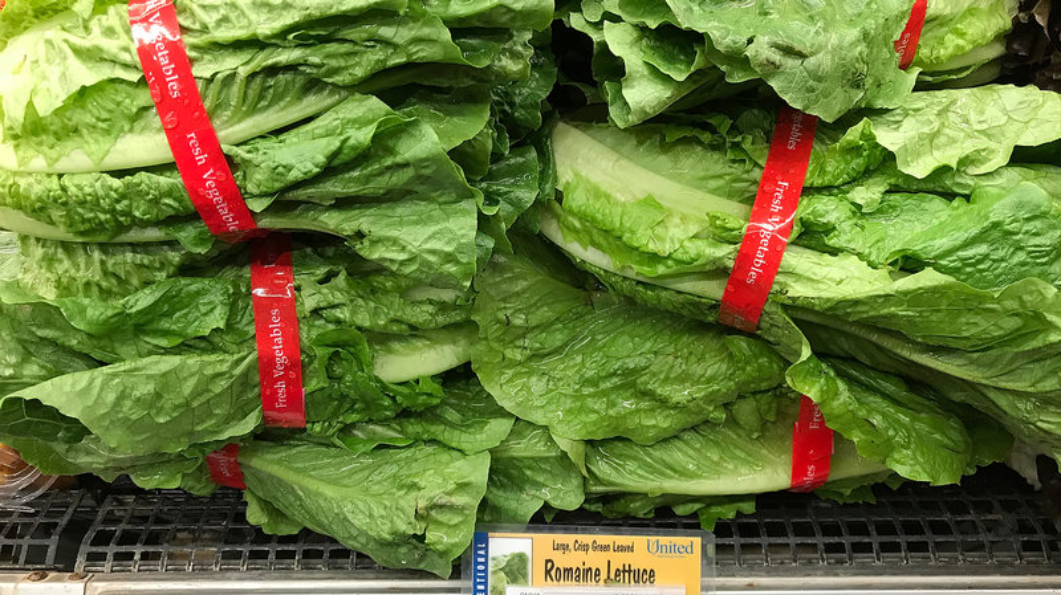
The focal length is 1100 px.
Q1. How far off is the bundle of lettuce near <687, 399> from whoever took this picture?
A1. around 58.2 cm

Q2. How long is the bundle of lettuce near <687, 399> from one end to the other?
A2. around 29.0 cm

